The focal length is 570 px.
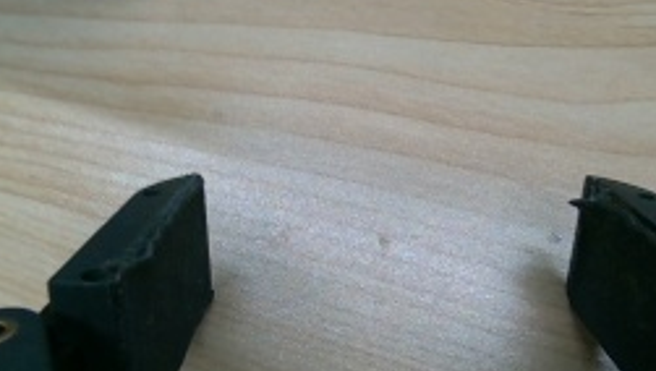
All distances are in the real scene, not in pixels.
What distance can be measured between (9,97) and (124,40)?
2.8 centimetres

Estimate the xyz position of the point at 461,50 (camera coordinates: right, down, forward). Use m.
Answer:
(0.031, -0.031, 0.132)

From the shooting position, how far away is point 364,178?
0.116 m

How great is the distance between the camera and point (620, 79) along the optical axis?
0.416ft

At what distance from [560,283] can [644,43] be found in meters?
0.067

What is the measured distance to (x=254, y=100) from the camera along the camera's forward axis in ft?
0.415

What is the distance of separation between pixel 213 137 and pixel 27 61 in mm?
50

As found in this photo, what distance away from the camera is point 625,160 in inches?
4.58

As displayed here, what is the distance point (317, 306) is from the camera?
10.3 cm

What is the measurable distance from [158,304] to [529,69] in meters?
0.098

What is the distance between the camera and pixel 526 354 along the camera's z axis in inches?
3.86

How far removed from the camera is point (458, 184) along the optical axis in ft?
0.376

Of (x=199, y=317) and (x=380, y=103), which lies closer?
(x=199, y=317)

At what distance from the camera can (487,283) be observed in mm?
104

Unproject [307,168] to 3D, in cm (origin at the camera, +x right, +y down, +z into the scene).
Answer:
(-0.4, -0.3, 11.8)

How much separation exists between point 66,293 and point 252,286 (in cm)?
4.7

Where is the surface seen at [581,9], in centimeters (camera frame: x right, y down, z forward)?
(6.2, -4.3, 13.8)

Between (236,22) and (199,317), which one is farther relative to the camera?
(236,22)

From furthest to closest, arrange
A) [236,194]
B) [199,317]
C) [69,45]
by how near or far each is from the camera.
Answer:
[69,45]
[236,194]
[199,317]

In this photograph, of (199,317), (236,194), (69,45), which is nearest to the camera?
(199,317)

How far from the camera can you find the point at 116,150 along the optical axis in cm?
12.1

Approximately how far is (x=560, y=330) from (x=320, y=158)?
5.7 cm

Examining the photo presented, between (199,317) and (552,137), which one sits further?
(552,137)
